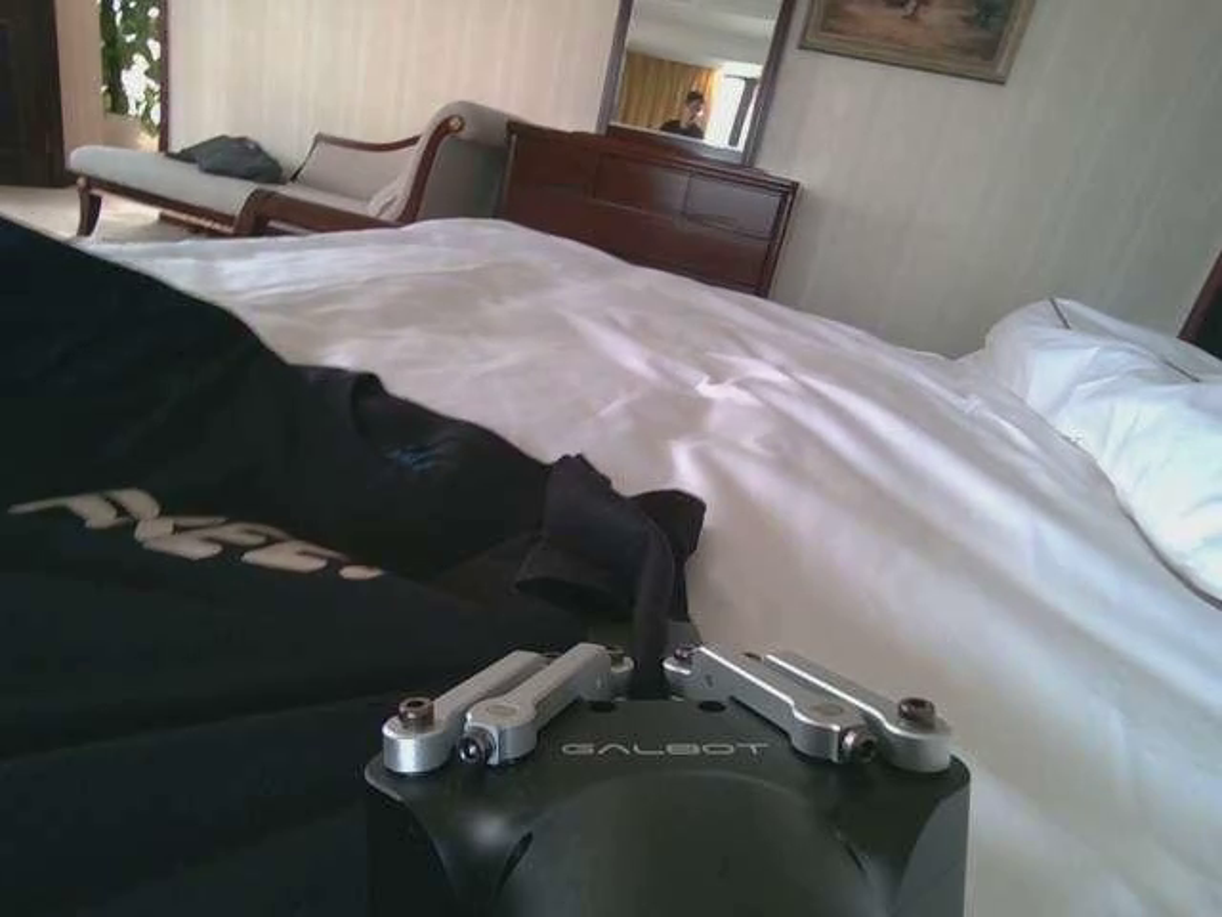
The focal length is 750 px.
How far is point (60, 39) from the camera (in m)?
4.007
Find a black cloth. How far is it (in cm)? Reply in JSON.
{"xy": [451, 549], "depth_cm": 36.0}
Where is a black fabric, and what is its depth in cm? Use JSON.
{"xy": [235, 157], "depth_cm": 330.9}
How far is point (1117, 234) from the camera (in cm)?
286.7
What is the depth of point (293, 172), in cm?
377.4
